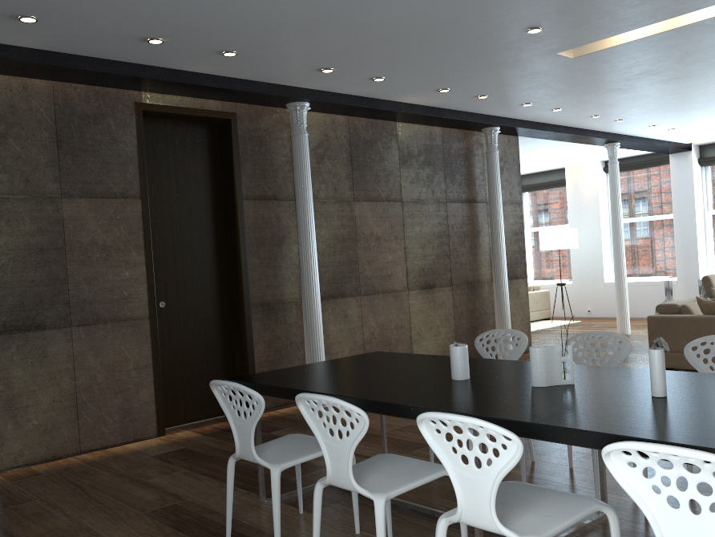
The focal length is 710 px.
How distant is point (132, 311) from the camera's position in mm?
5894

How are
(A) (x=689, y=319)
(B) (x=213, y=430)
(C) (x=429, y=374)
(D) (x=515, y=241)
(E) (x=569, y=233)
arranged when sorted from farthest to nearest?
(E) (x=569, y=233) → (D) (x=515, y=241) → (A) (x=689, y=319) → (B) (x=213, y=430) → (C) (x=429, y=374)

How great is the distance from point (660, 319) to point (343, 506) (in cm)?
473

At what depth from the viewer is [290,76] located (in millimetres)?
6204

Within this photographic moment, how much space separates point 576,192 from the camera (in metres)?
13.8

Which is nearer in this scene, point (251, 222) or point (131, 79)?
point (131, 79)

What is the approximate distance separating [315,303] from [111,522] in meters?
3.16

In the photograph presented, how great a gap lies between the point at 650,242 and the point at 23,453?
36.8ft

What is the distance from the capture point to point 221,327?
6.70 metres

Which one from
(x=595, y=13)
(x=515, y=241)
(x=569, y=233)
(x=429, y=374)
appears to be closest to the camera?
(x=429, y=374)

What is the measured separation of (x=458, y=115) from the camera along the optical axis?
26.4 ft

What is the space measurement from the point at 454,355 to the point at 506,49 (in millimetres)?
3290

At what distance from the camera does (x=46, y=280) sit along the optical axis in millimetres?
5459

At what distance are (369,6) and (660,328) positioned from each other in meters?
4.68

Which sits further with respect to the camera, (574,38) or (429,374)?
(574,38)

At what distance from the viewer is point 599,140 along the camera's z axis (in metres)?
10.3

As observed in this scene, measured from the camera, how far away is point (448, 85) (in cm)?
687

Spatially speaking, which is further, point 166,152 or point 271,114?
point 271,114

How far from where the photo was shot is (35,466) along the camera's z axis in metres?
5.31

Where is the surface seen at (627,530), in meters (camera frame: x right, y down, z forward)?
(1.27, 1.23, 3.30)

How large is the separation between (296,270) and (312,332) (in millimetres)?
664

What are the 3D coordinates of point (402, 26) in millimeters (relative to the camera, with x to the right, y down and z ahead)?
(322, -1720, 5061)

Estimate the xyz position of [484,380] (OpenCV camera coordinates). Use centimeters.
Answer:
(61, 54, 340)
